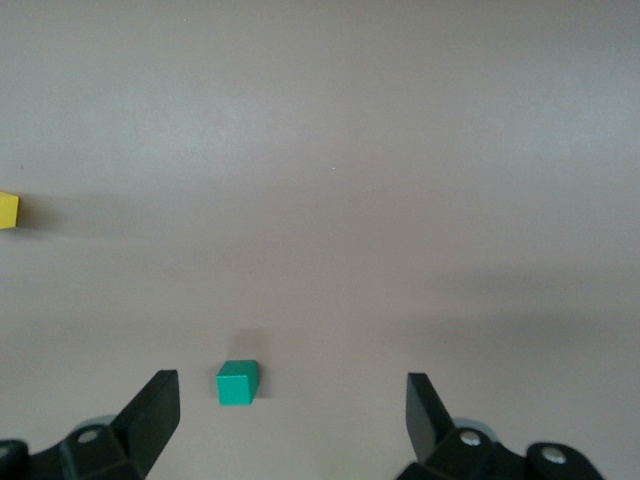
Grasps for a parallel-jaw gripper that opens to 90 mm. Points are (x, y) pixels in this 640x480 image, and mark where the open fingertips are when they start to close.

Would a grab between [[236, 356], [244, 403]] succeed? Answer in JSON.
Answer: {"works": true}

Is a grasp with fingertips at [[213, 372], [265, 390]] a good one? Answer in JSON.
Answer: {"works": true}

